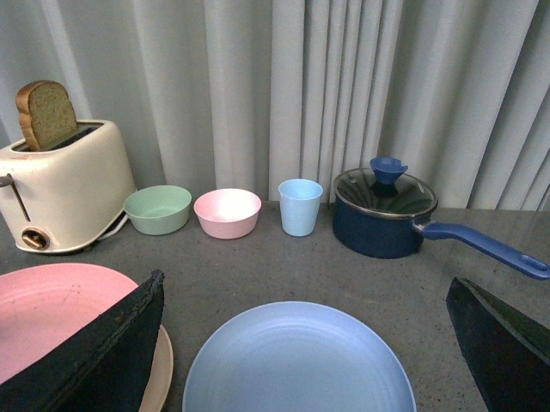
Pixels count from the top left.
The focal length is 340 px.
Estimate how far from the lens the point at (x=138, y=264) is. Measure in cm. 52.6 cm
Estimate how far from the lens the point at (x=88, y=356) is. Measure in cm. 6.6 cm
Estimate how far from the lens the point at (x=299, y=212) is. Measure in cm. 56.7 cm
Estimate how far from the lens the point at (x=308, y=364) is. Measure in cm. 38.0 cm
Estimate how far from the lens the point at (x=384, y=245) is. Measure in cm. 53.6 cm
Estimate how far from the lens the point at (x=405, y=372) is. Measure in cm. 34.4 cm
